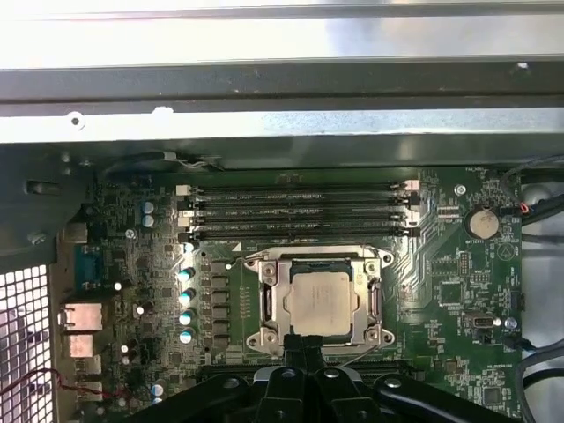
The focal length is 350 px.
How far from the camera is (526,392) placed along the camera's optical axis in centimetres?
25.9

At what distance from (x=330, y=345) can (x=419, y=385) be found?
13.8 cm

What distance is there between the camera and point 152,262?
0.788 ft

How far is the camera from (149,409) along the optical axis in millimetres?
94

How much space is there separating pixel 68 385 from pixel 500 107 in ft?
0.874

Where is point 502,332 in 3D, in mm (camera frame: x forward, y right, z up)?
(245, 158, -83)

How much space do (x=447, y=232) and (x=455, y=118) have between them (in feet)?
0.558

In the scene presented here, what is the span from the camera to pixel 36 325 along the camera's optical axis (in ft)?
0.631

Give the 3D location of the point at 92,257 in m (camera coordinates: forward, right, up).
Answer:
(0.235, -0.127, -0.029)

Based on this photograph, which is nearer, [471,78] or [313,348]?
[471,78]

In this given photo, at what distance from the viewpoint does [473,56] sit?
0.091m

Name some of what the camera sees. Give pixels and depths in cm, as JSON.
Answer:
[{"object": "cpu cover", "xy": [278, 304], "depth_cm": 23.5}, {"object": "green motherboard", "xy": [458, 300], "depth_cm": 24.4}]

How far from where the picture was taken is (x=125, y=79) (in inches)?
3.51

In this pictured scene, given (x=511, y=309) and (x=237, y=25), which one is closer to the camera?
(x=237, y=25)

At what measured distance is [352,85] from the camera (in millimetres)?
90

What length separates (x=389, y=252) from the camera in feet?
0.791

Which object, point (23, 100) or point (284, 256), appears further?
point (284, 256)

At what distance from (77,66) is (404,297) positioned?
0.749ft
